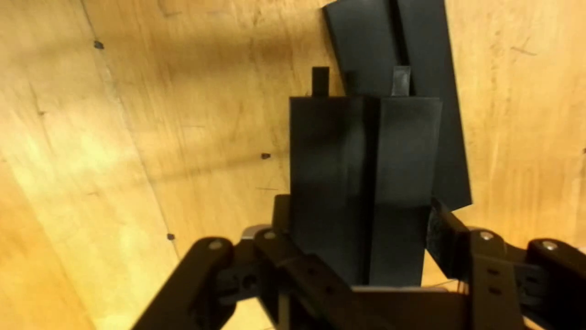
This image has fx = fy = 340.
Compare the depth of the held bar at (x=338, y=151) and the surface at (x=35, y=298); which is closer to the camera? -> held bar at (x=338, y=151)
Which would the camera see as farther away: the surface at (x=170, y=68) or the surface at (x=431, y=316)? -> surface at (x=170, y=68)
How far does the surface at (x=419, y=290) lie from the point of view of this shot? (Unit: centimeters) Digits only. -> 9.7
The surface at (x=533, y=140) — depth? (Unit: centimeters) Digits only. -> 23.2
